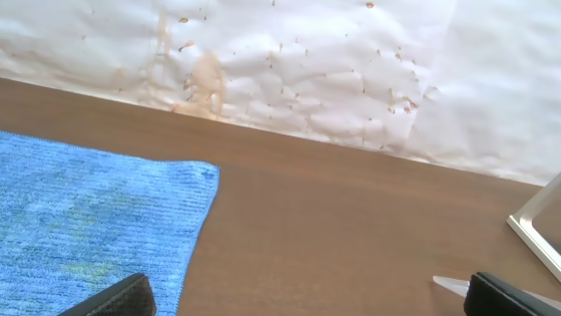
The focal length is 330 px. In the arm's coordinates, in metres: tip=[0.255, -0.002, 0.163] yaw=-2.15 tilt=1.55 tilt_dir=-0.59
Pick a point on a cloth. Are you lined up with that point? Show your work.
Cloth: pixel (69, 223)
Spot straight below the gripper: below the image
Error right in the image ≈ -0.204 m
Error up in the image ≈ 0.173 m
Image right, in the arm's axes = (cos(yaw), sin(yaw)) = (cos(-2.15), sin(-2.15)) = (-0.547, -0.837)
Image up, in the arm's axes = (-sin(yaw), cos(yaw)) = (0.837, -0.547)
Move = error right × image right + error up × image up = -0.204 × (-0.547, -0.837) + 0.173 × (0.837, -0.547) = (0.256, 0.076) m
Goal = tip + move = (0.255, -0.002) + (0.256, 0.076) = (0.511, 0.074) m
Distance to move = √(0.256² + 0.076²) = 0.267 m
Lined up (within 0.02 m)? 0.267 ≥ 0.02, so no
